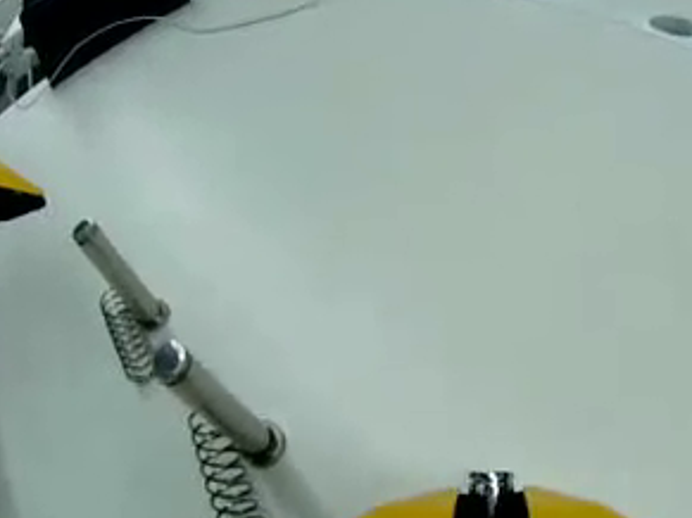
I'm trying to tell which is farther from the camera, the spot at pixel x=493, y=450 or the spot at pixel x=495, y=117. Answer: spot at pixel x=495, y=117
Say the depth of the spot at pixel x=536, y=469. (Unit: inches) Roughly is fine. Answer: 5
Camera-wise, the spot at pixel x=86, y=100 or the spot at pixel x=96, y=314, which is closer? Answer: spot at pixel x=96, y=314
More than 7.2 in between the camera and the spot at pixel x=365, y=15? (yes/no) Answer: yes
